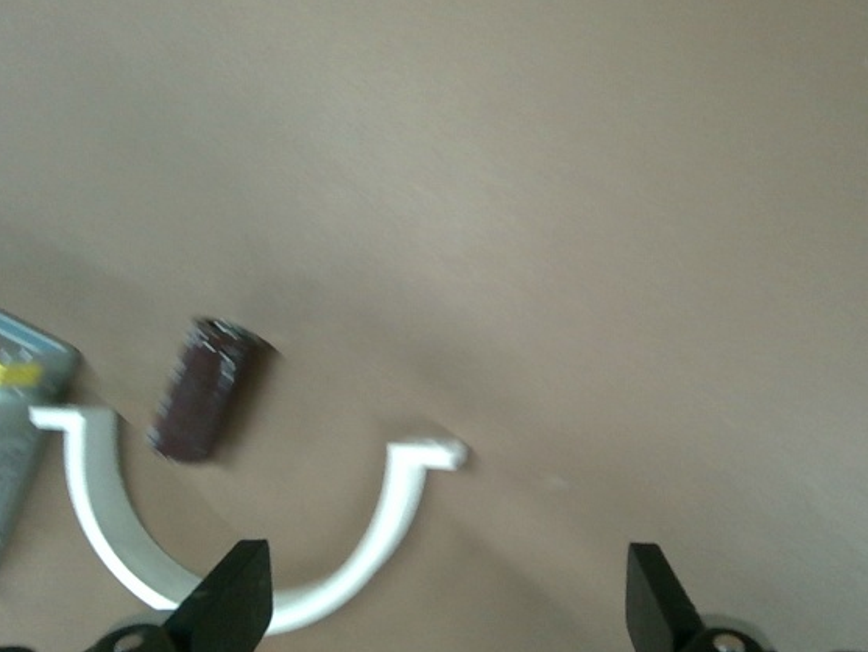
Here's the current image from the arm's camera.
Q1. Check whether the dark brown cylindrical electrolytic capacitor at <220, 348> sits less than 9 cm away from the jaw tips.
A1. no

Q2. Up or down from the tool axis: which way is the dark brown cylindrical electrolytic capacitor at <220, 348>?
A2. It's up.

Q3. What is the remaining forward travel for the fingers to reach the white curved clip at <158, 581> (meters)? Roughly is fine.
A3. About 0.11 m along the axis.

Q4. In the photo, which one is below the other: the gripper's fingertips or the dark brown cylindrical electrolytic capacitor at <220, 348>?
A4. In the photo, the gripper's fingertips are below the dark brown cylindrical electrolytic capacitor at <220, 348>.

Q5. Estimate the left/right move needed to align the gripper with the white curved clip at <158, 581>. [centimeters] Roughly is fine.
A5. Close to 14 cm left.

